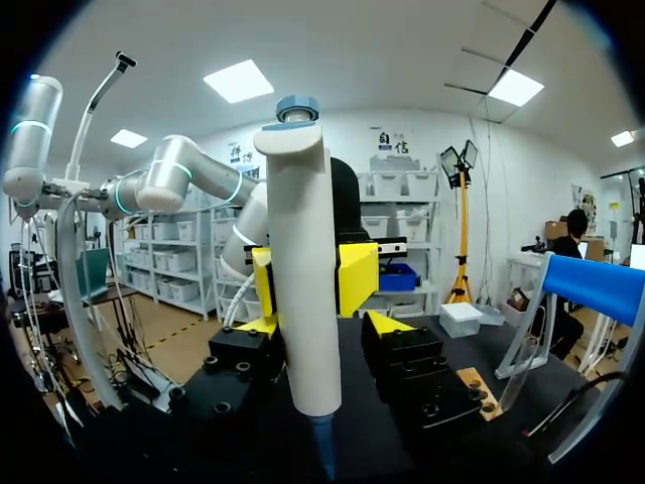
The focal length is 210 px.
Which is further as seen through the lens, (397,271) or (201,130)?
(201,130)

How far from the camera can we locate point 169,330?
170.7cm

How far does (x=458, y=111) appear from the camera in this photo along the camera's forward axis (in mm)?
2055

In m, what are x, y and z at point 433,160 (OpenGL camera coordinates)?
(1.277, 0.894, -2.203)

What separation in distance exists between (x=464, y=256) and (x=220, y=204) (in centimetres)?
250.5

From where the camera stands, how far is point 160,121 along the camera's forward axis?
2.025 metres

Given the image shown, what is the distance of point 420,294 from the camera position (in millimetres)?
2173

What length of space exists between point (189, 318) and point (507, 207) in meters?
4.308

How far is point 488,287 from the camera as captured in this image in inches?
80.92

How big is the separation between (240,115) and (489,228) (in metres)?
3.562

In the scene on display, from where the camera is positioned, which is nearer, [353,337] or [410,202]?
[353,337]

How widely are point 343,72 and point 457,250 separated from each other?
2322 mm

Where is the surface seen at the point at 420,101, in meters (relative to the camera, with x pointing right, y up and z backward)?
(1.142, 1.636, -2.031)

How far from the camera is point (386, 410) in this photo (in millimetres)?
268

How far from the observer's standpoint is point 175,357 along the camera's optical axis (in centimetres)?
127.5

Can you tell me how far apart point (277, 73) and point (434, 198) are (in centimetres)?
196.5

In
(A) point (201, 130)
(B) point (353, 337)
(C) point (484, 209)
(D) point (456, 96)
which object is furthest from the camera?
(A) point (201, 130)

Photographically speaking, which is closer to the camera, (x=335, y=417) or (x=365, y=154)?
(x=335, y=417)

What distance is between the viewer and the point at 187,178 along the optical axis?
43.6cm

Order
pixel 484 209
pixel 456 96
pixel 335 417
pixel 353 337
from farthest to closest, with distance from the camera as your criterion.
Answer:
pixel 484 209 > pixel 456 96 > pixel 353 337 > pixel 335 417

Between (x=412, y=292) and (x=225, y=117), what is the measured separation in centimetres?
312.3

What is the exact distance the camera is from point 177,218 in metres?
2.665

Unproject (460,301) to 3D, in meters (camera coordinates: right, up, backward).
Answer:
(1.193, -0.593, -1.570)
